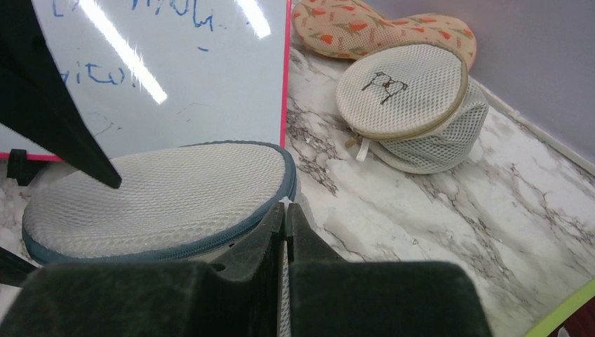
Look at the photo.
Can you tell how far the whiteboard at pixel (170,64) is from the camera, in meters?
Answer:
~0.350 meters
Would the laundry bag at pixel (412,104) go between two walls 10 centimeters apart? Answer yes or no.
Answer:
no
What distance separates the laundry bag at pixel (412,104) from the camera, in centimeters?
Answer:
~34.5 centimeters
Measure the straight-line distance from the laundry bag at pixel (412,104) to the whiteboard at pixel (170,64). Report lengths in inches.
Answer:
~11.1 inches
